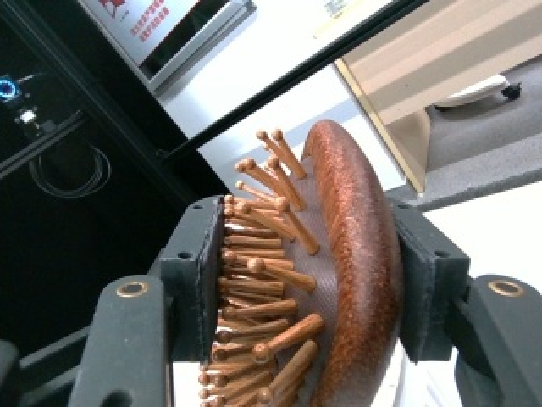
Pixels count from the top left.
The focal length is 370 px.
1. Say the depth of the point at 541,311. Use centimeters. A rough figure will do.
~6 centimetres
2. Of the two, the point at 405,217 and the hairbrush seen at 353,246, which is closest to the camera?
the hairbrush seen at 353,246
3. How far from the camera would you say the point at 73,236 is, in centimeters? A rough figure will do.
~132 centimetres
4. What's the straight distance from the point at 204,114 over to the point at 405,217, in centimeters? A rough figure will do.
~153 centimetres
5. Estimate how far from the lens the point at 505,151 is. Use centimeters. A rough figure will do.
~132 centimetres
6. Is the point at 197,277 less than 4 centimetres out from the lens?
no
